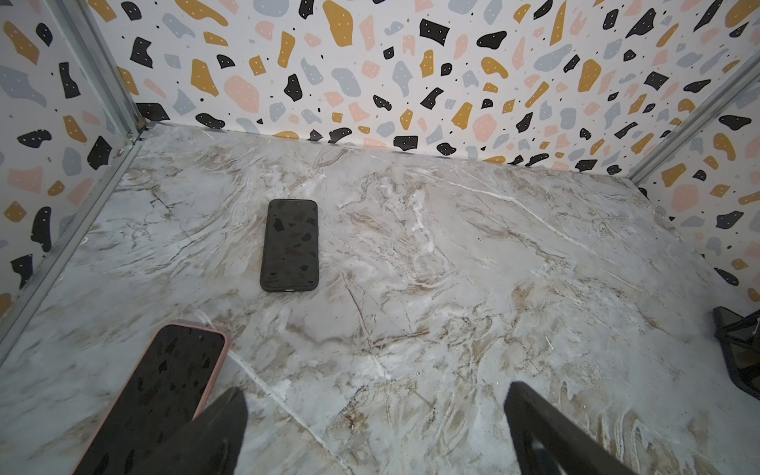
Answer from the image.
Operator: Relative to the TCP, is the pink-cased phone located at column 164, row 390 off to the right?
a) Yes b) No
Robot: b) No
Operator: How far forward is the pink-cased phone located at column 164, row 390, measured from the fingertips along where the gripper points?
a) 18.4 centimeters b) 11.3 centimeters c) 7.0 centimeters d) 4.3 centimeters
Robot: b) 11.3 centimeters
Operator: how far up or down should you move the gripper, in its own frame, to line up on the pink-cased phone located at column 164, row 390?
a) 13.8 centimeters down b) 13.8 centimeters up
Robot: a) 13.8 centimeters down
